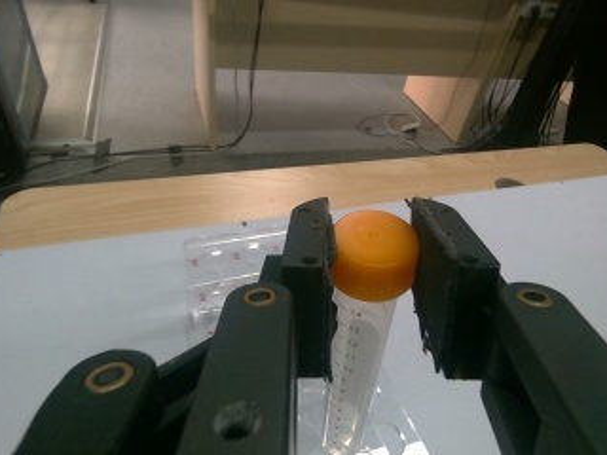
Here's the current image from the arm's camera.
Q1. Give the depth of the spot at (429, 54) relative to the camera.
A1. 156.2 cm or so.

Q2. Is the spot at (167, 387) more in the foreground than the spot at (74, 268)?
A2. yes

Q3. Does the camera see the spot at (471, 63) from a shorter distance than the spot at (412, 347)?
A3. no

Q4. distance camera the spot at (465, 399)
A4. The depth is 26.9 cm.

